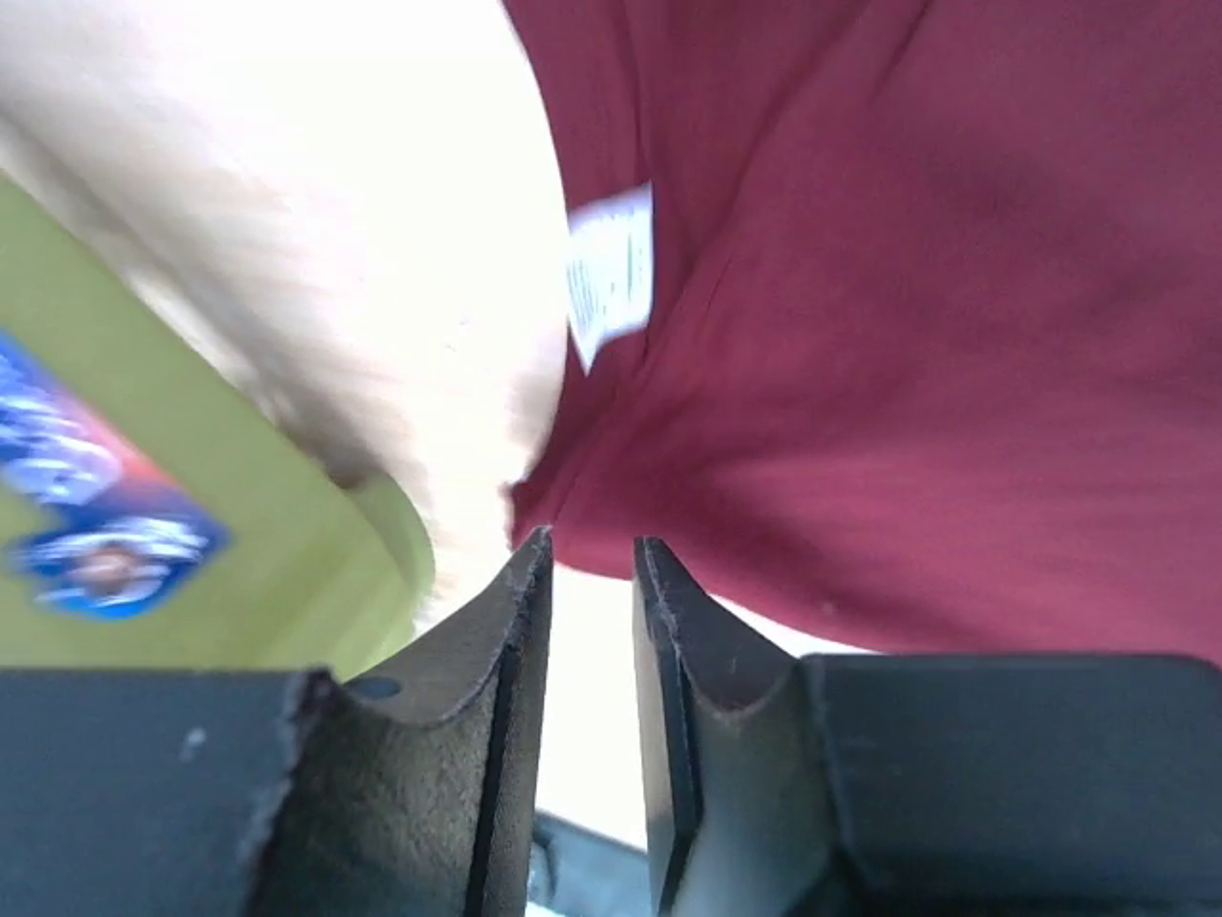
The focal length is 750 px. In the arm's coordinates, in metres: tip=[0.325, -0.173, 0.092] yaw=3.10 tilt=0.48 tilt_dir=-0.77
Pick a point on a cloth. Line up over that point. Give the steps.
Cloth: pixel (879, 344)
Going straight down, the gripper lands at: (691, 398)
Offset right in the picture ≈ 0.045 m
Offset up in the picture ≈ 0.024 m
Picture right, in the arm's axes = (cos(yaw), sin(yaw)) = (cos(3.10), sin(3.10)) = (-0.999, 0.042)
Picture up, in the arm's axes = (-sin(yaw), cos(yaw)) = (-0.042, -0.999)
Move = offset right * picture right + offset up * picture up = 0.045 * (-0.999, 0.042) + 0.024 * (-0.042, -0.999) = (-0.046, -0.022) m
Goal = tip + move = (0.325, -0.173) + (-0.046, -0.022) = (0.279, -0.195) m
Distance to move = sqrt((-0.046)^2 + (-0.022)^2) = 0.051 m
Lined up to begin with (within 0.02 m)? 0.051 >= 0.02, so no
